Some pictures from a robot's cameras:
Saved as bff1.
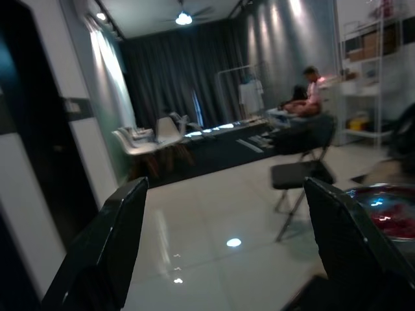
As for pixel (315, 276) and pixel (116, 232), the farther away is pixel (315, 276).
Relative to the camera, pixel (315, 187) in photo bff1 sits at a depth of ten centimetres.
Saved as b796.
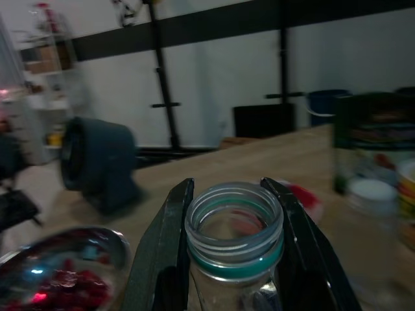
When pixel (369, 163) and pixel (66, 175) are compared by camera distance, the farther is pixel (66, 175).
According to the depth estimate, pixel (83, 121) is forty-nine centimetres from the camera.
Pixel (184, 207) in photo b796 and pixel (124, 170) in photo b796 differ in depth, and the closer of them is pixel (184, 207) in photo b796.
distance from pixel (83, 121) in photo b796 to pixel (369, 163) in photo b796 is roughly fifty-one centimetres
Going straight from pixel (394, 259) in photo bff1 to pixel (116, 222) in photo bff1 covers seven centimetres.
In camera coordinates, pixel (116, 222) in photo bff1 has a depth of eight centimetres.
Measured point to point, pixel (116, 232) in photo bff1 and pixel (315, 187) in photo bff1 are seven centimetres apart.
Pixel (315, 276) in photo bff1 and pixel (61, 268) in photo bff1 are forty-two centimetres apart.
